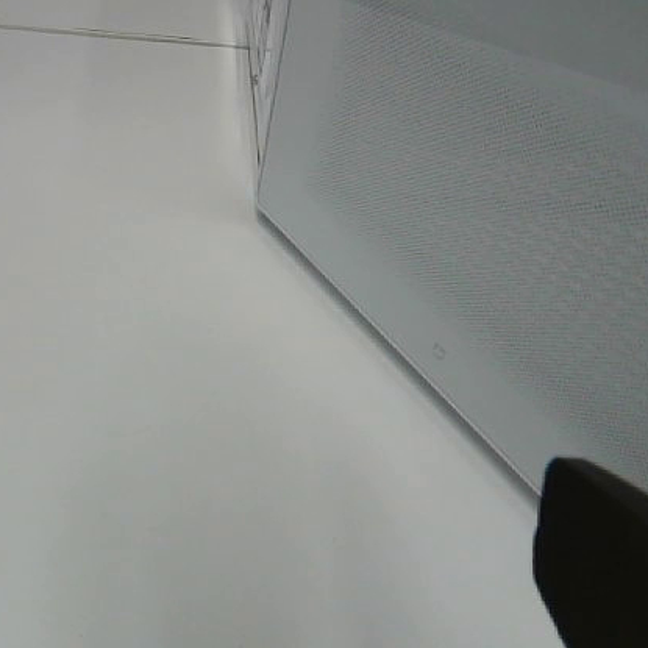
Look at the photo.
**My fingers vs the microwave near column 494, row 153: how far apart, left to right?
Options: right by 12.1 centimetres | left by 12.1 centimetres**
right by 12.1 centimetres

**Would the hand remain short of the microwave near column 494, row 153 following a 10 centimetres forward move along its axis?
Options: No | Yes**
Yes

